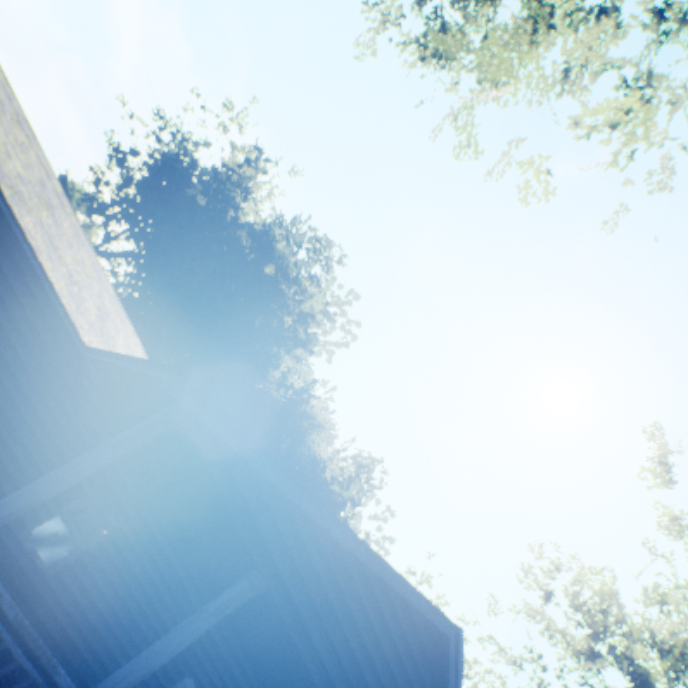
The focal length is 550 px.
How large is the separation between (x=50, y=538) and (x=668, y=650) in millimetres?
20233

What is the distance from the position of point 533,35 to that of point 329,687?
13.1m

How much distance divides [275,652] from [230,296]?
116 feet

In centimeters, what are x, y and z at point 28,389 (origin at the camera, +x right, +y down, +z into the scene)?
(-573, 86, 950)

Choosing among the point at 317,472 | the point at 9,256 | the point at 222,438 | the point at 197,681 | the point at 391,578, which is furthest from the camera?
the point at 317,472

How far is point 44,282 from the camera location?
8.58 m

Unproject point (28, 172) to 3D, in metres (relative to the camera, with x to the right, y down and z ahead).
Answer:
(-6.26, -3.31, 10.84)

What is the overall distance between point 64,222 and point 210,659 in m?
10.5

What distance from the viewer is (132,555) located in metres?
10.6

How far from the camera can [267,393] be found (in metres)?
45.4

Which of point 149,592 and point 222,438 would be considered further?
point 149,592

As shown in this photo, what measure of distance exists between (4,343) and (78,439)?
2.17m

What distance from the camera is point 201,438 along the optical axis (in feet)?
20.5

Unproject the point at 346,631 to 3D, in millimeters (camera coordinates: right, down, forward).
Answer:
(12, 4213, 7632)

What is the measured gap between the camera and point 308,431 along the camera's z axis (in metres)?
44.1

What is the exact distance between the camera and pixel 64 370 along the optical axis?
9.86 meters

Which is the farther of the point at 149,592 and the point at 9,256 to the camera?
the point at 149,592

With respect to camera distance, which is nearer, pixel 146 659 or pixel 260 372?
pixel 146 659

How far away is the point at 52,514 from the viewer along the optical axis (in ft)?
31.9

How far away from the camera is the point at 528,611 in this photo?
2258 cm

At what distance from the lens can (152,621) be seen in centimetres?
1090

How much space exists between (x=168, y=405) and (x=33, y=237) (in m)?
4.54

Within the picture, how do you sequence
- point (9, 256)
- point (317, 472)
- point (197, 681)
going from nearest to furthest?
1. point (9, 256)
2. point (197, 681)
3. point (317, 472)
